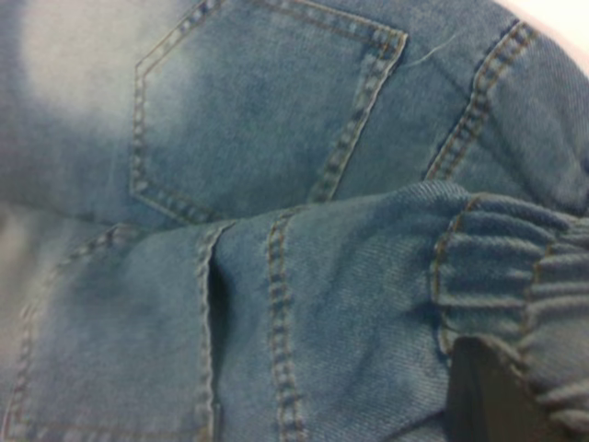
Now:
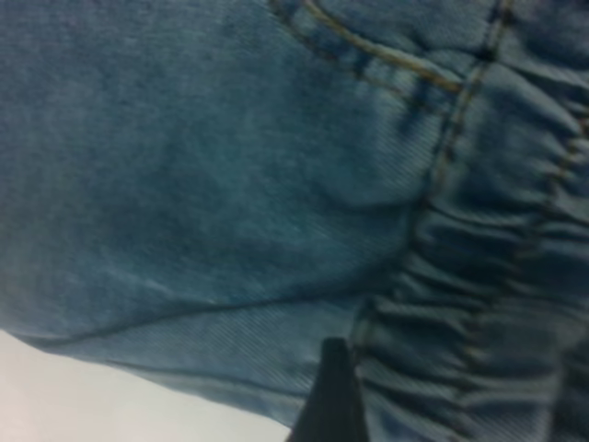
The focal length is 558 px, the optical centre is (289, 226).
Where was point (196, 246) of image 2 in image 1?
[364, 178]
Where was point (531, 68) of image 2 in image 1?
out of view
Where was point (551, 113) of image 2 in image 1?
out of view
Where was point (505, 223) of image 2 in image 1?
out of view
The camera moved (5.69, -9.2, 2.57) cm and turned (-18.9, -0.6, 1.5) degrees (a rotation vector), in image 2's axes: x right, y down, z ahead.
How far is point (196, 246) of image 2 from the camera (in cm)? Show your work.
Same point in image 1: (364, 178)
Lens distortion: small
With the camera's turn undone = (364, 178) rotated by (18.9, 0.6, -1.5) degrees = (373, -23)
Disparity in y = -23 - 246 = -269 px
Pixels from centre = -23 - 226 = -249 px
Depth = (focal length × move down - pixels from centre × move ahead) / disparity = (558 × (-9.2) - (-249) × 2.57) / (-269) = (-5133.6 - (-639.93)) / (-269) = -4493.67 / (-269) = 16.7 cm
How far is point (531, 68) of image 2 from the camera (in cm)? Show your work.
Same point in image 1: out of view, so can't triangulate
Depth ≈ 13.6 cm
